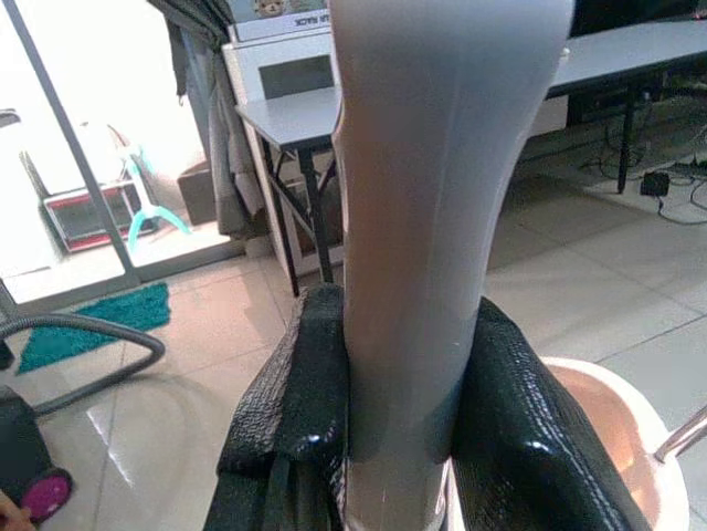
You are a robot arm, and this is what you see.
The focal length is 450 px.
Please tell me the depth of the surface at (206, 145) as seen from the camera. Answer: 59.5 inches
Please tell me the depth of the surface at (120, 409) as seen from the camera. Answer: 43.2 inches
Please tell me the depth of the surface at (477, 354) as seen from the camera. Answer: 2.8 inches
Please tell me the depth of the surface at (445, 322) as seen from the camera. Answer: 2.4 inches
